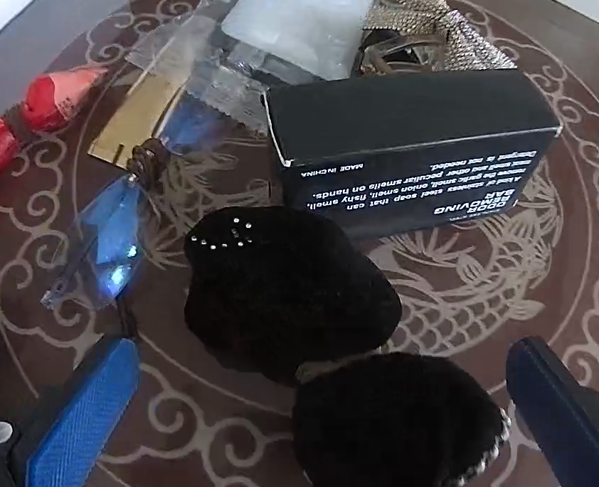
Query: Checking: how far is point x=103, y=39 from my camera right now?
Result: 22.0 cm.
Query: Tell me the distance from the viewpoint to point x=342, y=307.
Result: 11.7 cm.
Query: Farther one, point x=362, y=412 or point x=535, y=31?
Result: Point x=535, y=31.
